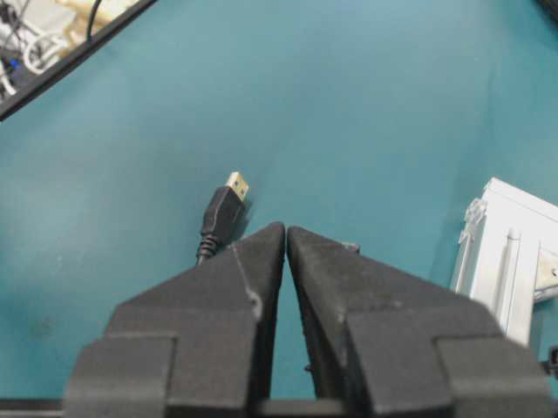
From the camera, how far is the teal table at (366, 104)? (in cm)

Roughly 36.3 centimetres from the viewpoint.

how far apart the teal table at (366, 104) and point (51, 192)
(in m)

My estimate is 0.199 metres.

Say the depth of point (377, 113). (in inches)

That's 14.1 inches.

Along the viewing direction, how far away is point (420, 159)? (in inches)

It's 13.4 inches away.

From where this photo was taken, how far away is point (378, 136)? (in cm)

That's 34.6 centimetres.

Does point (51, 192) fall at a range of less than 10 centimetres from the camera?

No

